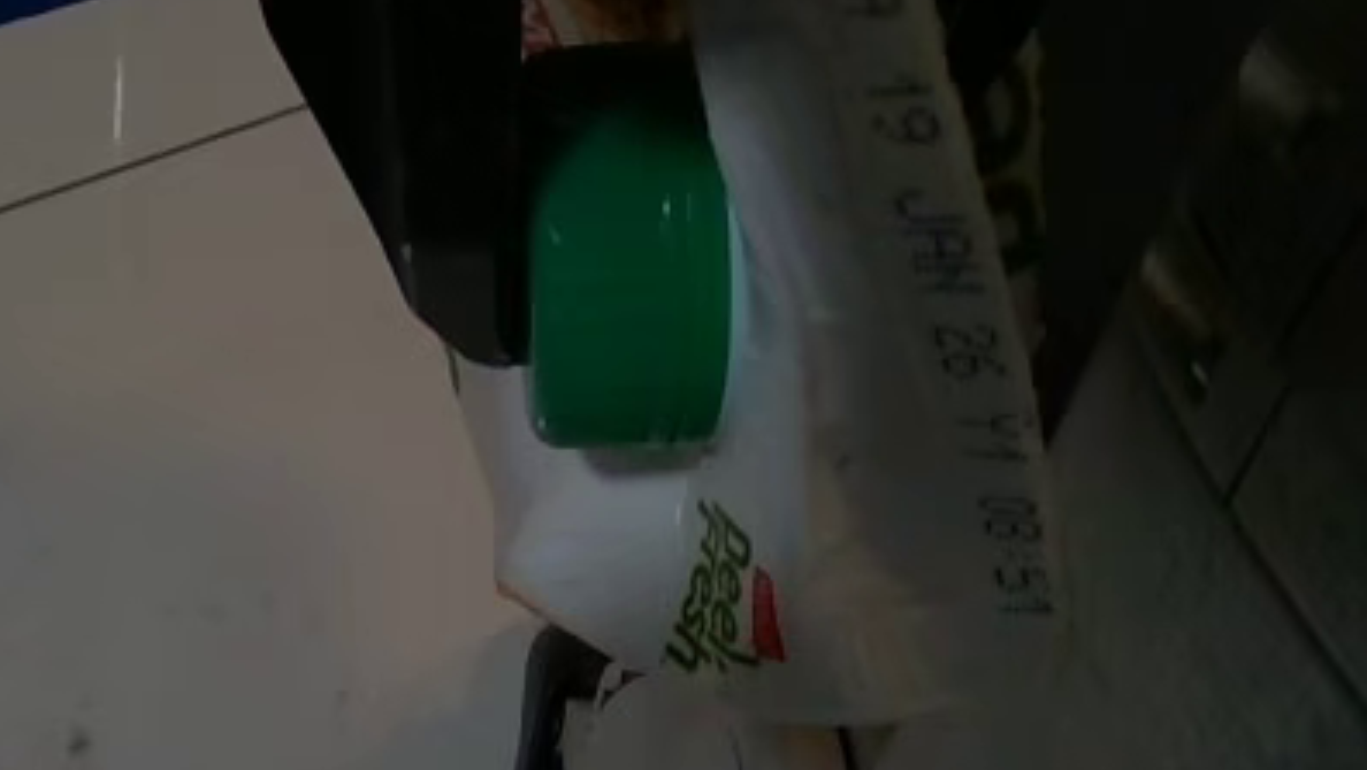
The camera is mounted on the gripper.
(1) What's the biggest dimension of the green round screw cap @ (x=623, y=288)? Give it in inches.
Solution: 0.8in.
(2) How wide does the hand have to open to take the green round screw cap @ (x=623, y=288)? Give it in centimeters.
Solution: 1.2cm.
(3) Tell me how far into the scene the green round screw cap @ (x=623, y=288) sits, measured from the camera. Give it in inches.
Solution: 3.2in.
